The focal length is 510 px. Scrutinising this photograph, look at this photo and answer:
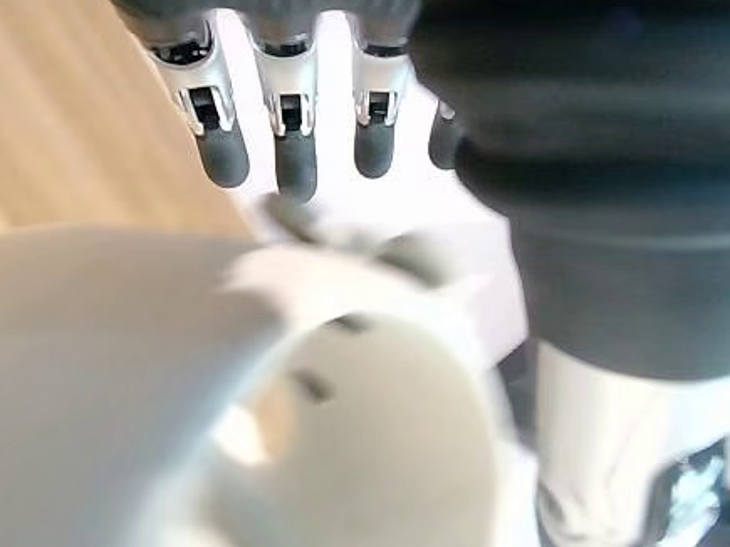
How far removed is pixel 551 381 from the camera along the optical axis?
9.0cm

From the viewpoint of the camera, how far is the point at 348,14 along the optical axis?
3.45 inches

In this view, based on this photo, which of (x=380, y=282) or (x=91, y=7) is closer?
(x=380, y=282)

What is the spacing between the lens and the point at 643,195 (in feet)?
0.183

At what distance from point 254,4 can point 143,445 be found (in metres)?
0.071

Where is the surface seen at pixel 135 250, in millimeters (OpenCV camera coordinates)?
(-51, -5, 108)

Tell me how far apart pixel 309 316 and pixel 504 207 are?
4.0 cm

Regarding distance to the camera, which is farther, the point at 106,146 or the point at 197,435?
the point at 106,146

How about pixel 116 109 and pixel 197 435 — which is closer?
pixel 197 435

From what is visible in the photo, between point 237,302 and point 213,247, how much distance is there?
20mm

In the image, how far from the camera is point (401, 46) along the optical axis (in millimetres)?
97

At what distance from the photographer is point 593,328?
0.252 ft

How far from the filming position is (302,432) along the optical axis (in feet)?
0.570

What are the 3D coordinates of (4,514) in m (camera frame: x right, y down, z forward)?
(-0.053, 0.036, 0.071)

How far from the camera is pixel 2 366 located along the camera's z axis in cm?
8.9

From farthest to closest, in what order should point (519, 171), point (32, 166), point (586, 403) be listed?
point (32, 166)
point (586, 403)
point (519, 171)

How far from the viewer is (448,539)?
0.449ft

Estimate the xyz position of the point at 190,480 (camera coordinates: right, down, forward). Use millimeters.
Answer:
(-26, 31, 74)

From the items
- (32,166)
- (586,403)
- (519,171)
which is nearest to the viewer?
(519,171)

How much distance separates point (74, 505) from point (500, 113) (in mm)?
79

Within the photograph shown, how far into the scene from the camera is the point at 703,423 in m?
0.078

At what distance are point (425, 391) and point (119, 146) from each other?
0.117 m

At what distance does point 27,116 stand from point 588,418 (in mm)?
159
